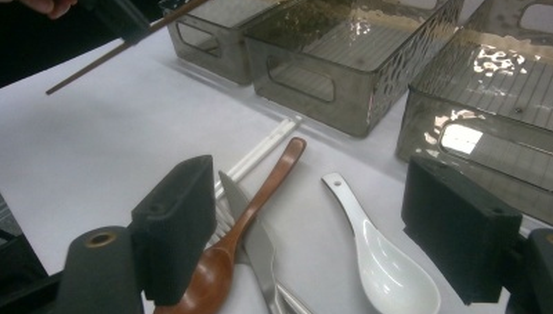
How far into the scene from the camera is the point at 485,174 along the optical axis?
0.224 m

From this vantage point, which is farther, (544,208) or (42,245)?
(42,245)

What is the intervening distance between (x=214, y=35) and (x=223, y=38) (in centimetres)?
1.6

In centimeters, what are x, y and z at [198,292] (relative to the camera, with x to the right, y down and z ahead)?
(-5.0, 8.7, 19.5)

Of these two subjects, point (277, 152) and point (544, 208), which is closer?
point (544, 208)

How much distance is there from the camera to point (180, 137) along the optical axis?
33.1 cm

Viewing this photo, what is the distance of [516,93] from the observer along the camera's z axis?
0.323m

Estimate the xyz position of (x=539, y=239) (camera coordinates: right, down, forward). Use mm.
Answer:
(54, 17, 61)

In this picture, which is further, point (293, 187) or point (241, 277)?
point (293, 187)

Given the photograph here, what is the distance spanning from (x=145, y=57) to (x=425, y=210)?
0.480 metres

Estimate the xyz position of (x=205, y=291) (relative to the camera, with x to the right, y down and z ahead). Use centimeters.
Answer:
(-4.6, 8.7, 19.6)

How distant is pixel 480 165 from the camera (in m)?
0.223

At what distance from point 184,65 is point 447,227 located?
0.427 m

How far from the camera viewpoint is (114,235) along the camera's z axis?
0.065 meters

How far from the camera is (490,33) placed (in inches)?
14.89

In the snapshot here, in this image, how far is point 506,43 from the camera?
0.374 meters

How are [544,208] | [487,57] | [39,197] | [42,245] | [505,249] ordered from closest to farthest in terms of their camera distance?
[505,249], [544,208], [42,245], [39,197], [487,57]

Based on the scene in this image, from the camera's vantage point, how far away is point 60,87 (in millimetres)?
399

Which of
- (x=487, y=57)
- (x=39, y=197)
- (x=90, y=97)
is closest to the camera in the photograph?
(x=39, y=197)

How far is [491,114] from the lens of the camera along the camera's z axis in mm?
194

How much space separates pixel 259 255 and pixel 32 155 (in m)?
0.293

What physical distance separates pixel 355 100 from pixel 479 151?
0.124 m

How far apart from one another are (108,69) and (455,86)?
1.556 feet
